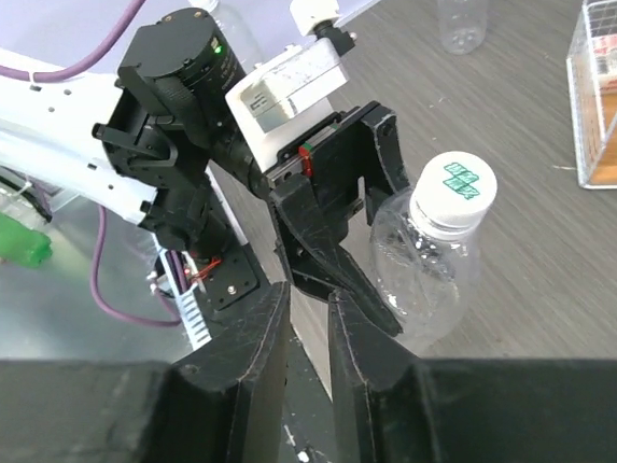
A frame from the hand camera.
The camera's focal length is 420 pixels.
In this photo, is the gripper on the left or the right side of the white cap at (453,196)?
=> left
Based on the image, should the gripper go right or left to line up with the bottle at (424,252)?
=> right
